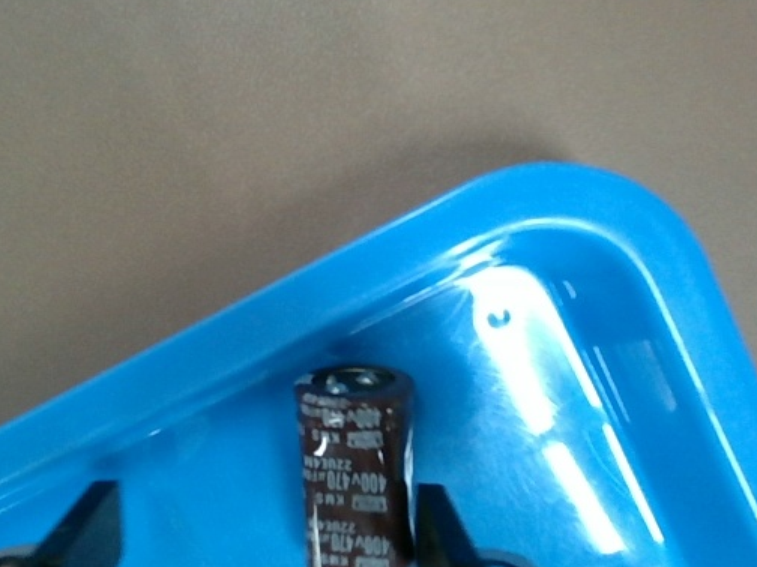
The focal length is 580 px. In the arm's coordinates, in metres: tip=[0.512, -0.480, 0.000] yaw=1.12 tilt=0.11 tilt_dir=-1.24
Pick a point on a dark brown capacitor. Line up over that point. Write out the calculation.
Dark brown capacitor: at (355, 512)
Where the gripper would land: (268, 515)
Error right in the image ≈ 0.024 m
Error up in the image ≈ 0.017 m
Image right, in the arm's axes = (cos(yaw), sin(yaw)) = (cos(1.12), sin(1.12)) = (0.436, 0.900)
Image up, in the arm's axes = (-sin(yaw), cos(yaw)) = (-0.900, 0.436)
Move = error right * image right + error up * image up = 0.024 * (0.436, 0.900) + 0.017 * (-0.900, 0.436) = (-0.005, 0.029) m
Goal = tip + move = (0.512, -0.480) + (-0.005, 0.029) = (0.507, -0.451) m
Distance to move = sqrt((-0.005)^2 + 0.029^2) = 0.029 m
Lined up to begin with (within 0.02 m)? 0.029 >= 0.02, so no
